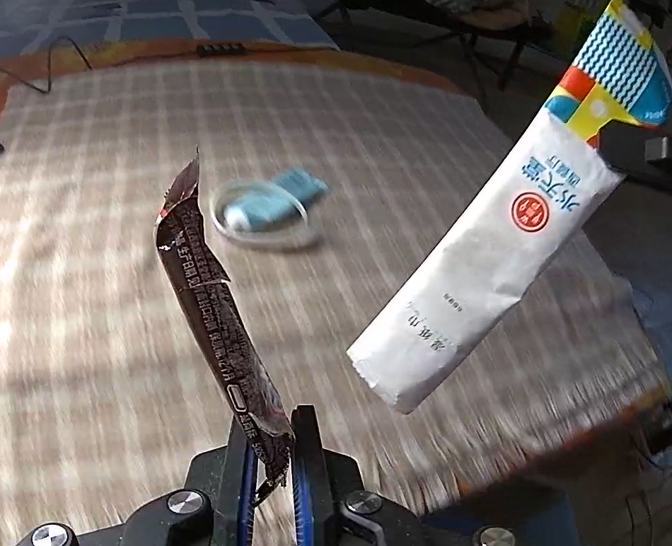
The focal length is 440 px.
[request] distance from camera to the white packet located at (x=496, y=243)? No need to be exact.
[reply] Its depth is about 16 cm.
[request] distance from camera to the checked blanket located at (x=72, y=314)? No need to be exact.
[reply] Its depth is about 24 cm.
[request] distance from camera to the spot at (x=499, y=465)? No need to be exact.
[reply] Its depth is about 26 cm.
[request] distance from camera to the spot at (x=16, y=103)? No need to be exact.
[reply] Its depth is about 37 cm.
[request] distance from camera to the dark brown candy wrapper located at (x=210, y=300)? No need to be exact.
[reply] Its depth is about 9 cm.
[request] distance from camera to the spot at (x=22, y=19)? No need to be exact.
[reply] Its depth is about 64 cm.
[request] What's the depth to the spot at (x=155, y=307)? No need to be exact.
[reply] That's 26 cm.
